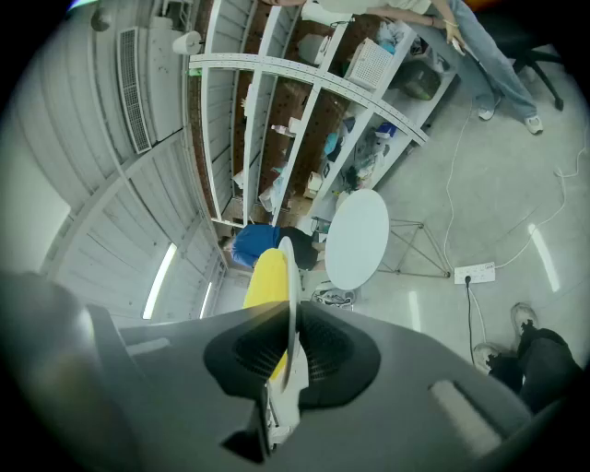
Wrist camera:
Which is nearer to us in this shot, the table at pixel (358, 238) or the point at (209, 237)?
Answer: the table at pixel (358, 238)
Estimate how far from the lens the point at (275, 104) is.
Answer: 123 centimeters
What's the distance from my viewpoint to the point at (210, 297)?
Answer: 449 centimeters
